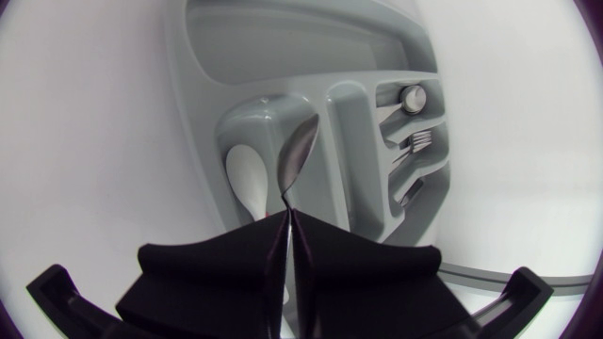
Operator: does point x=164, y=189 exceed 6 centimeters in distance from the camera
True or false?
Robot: True
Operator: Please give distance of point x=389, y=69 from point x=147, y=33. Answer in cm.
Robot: ~28.2 centimeters
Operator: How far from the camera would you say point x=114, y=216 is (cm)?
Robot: ~8.6 centimeters
